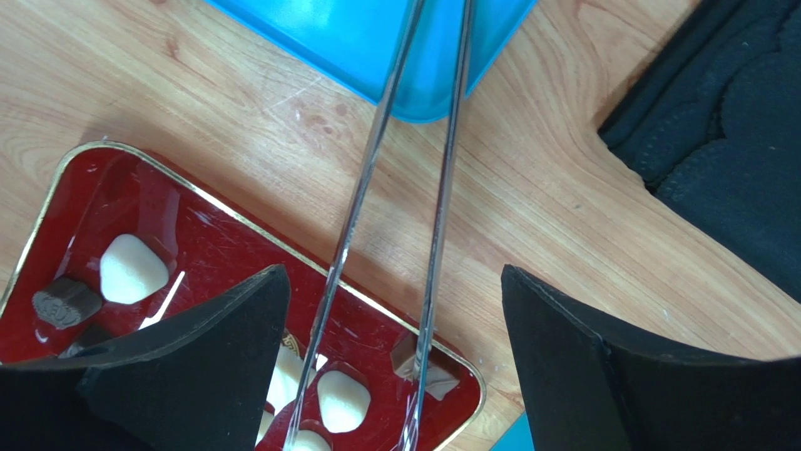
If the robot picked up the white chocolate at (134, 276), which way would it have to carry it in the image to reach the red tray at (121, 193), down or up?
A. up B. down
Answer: A
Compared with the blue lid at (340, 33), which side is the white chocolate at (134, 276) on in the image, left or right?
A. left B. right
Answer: A
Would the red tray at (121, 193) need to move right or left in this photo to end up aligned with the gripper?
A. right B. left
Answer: A
